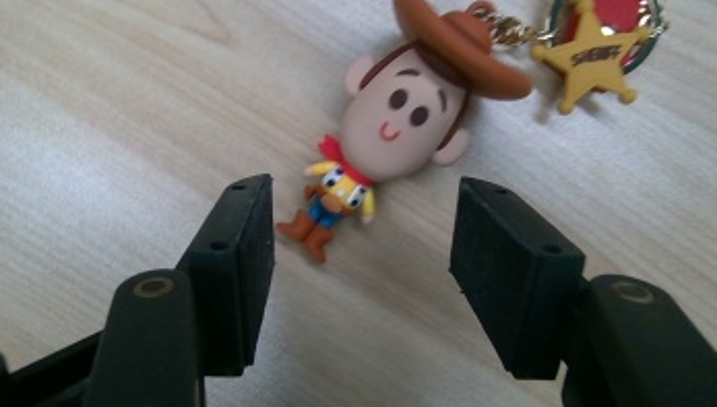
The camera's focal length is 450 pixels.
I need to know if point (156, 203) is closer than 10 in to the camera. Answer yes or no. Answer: yes
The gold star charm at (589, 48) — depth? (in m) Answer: approximately 0.121 m
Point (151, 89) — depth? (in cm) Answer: approximately 12.5 cm
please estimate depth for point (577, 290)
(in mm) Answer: approximately 73 mm
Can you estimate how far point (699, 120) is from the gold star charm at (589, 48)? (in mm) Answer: approximately 43 mm
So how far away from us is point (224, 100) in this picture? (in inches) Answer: approximately 5.0 in
